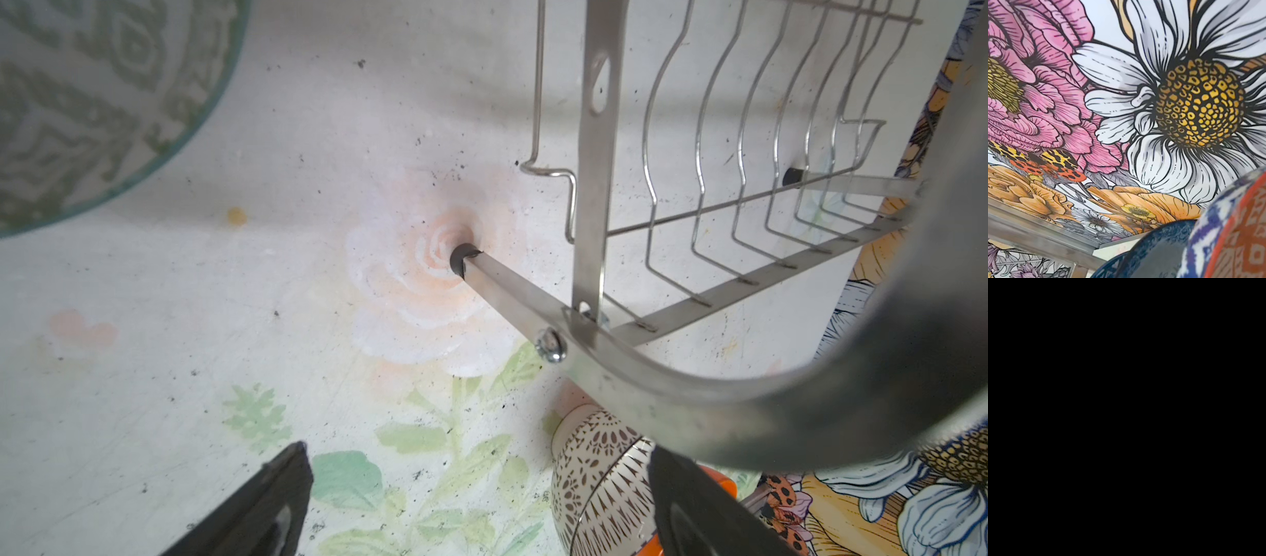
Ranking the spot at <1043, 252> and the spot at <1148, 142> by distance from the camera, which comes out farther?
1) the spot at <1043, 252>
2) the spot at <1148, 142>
2)
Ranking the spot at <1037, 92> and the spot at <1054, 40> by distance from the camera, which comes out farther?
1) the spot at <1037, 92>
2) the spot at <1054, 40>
1)
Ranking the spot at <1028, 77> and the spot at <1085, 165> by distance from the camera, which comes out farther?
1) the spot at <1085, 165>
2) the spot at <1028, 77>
1)
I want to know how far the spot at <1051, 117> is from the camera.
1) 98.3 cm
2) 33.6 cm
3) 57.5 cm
2)
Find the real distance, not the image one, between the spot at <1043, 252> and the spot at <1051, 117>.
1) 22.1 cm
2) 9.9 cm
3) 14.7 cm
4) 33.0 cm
3)
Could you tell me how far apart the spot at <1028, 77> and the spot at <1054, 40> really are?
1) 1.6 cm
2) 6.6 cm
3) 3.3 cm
2)
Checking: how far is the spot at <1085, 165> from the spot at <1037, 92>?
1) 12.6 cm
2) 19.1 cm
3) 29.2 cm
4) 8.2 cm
1)
